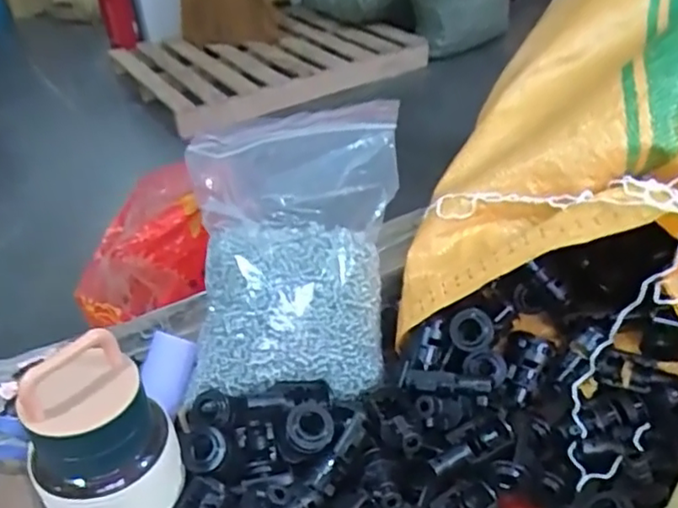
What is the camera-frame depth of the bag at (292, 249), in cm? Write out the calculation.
Edge pixels: (342, 107), (342, 397)
Real size parallel to the image plane ≈ 19.9 cm
Size in the image = 397 - 107 = 290 px
Focal length ≈ 630 px
Depth = focal length · real size / size in the image = 630 · 19.9 / 290 = 43.2 cm
